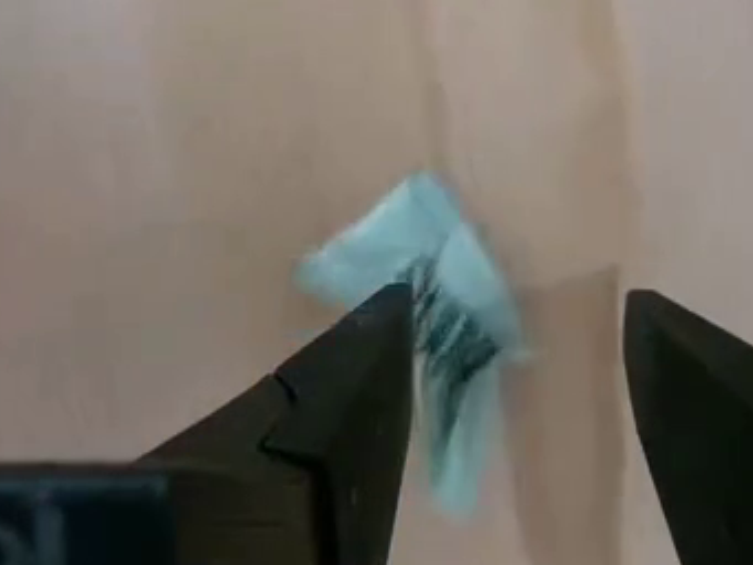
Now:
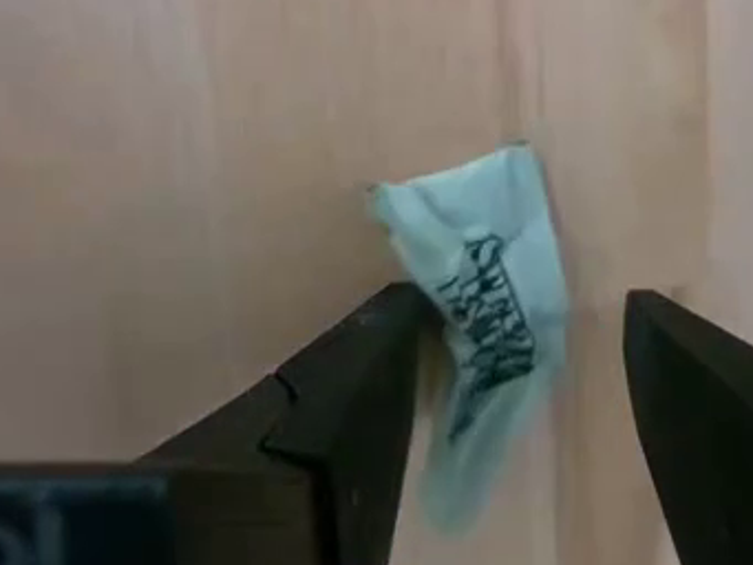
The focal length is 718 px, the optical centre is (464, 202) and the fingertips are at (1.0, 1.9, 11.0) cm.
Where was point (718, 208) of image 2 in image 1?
[646, 206]
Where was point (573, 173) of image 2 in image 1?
[501, 186]
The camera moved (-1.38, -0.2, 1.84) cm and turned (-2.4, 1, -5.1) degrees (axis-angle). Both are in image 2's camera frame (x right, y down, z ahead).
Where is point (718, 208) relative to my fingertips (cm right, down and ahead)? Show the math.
In image 1: (646, 206)
Lens distortion: small
Corrected for the turn = (646, 206) rotated by (2.4, -1, 5.1) degrees = (633, 192)
Disparity in x = 633 − 718 = -85 px
Pixels from centre = 633 − 464 = 169 px
Depth = (focal length × move right − pixels from centre × move ahead) / disparity = (718 × (-1.38) − 169 × 1.84) / (-85) = (-990.84 − 310.96) / (-85) = -1301.8 / (-85) = 15.3 cm
Right of the camera = (x − centre x) × depth / focal length = (718 − 464) × 15.3 / 718 = 5.4 cm
Down from the camera = (y − centre y) × depth / focal length = (208 − 202) × 15.3 / 718 = 0.1 cm
From the fingertips = (right, down, depth) − fingertips = (5.4, 0.1, 15.3) − (1.0, 1.9, 11.0) = (4.4, -1.8, 4.3) cm
Is that point where the fingertips would close? no
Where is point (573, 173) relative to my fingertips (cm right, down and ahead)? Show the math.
In image 1: (501, 186)
Lens distortion: small
Corrected for the turn = (501, 186) rotated by (2.4, -1, 5.1) degrees = (491, 159)
Disparity in x = 491 − 573 = -82 px
Pixels from centre = 491 − 464 = 27 px
Depth = (focal length × move right − pixels from centre × move ahead) / disparity = (718 × (-1.38) − 27 × 1.84) / (-82) = (-990.84 − 49.68) / (-82) = -1040.52 / (-82) = 12.7 cm
Right of the camera = (x − centre x) × depth / focal length = (573 − 464) × 12.7 / 718 = 1.9 cm
Down from the camera = (y − centre y) × depth / focal length = (173 − 202) × 12.7 / 718 = -0.5 cm
From the fingertips = (right, down, depth) − fingertips = (1.9, -0.5, 12.7) − (1.0, 1.9, 11.0) = (0.9, -2.4, 1.7) cm
Is that point where the fingertips would close? no
